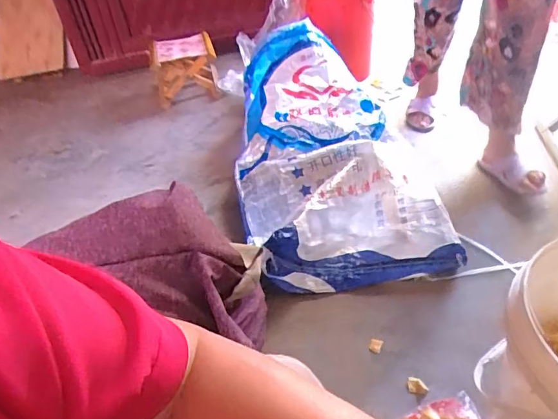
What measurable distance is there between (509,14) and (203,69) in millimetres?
1085

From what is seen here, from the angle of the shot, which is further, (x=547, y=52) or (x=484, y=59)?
(x=547, y=52)

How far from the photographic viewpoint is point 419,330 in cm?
93.8

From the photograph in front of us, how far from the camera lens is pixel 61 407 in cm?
25.0

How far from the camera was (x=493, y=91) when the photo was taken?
118.7cm

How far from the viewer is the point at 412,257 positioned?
102.6cm

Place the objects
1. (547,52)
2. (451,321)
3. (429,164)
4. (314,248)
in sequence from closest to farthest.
(451,321)
(314,248)
(429,164)
(547,52)

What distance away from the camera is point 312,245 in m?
1.055

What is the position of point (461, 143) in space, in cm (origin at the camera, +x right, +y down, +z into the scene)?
(53.2, -19.4, 136.3)

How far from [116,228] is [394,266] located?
0.588 metres

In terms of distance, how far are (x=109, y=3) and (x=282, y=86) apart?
1.018 m

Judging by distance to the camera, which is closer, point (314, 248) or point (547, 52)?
point (314, 248)

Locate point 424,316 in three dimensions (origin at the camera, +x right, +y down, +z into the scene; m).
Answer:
(0.299, 0.219, 0.960)

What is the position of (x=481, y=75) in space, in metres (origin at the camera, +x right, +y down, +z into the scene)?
(0.518, -0.344, 1.197)

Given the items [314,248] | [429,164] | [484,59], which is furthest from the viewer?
[429,164]

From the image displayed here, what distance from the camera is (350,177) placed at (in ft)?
3.706

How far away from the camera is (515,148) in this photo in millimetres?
1214

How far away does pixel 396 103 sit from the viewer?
161.2cm

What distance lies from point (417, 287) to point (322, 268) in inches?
8.23

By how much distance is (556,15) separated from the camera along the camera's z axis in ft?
5.931

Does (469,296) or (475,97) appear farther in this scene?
(475,97)

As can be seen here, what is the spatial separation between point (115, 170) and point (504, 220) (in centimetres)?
113.0

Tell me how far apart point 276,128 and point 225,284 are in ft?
2.046
